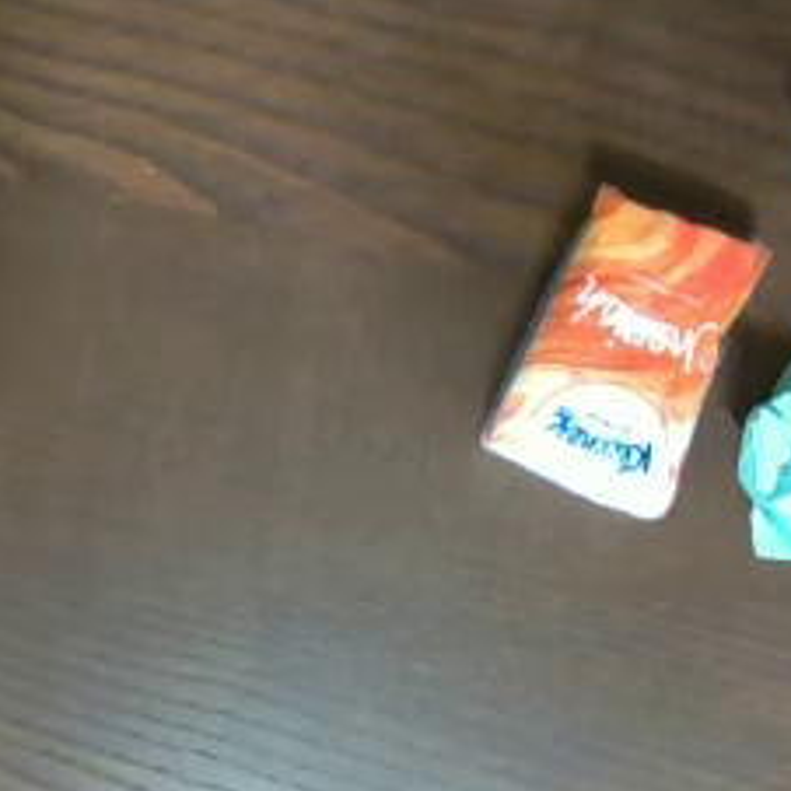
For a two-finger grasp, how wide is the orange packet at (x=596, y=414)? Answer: around 46 mm
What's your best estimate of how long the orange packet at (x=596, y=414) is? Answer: around 72 mm
